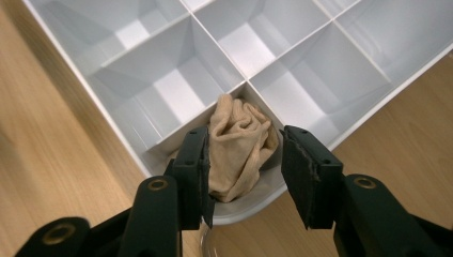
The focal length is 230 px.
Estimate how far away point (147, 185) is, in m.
0.07
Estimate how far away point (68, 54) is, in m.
0.13
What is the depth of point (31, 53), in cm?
20.7
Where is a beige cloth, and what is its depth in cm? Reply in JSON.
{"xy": [243, 137], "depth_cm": 13.1}
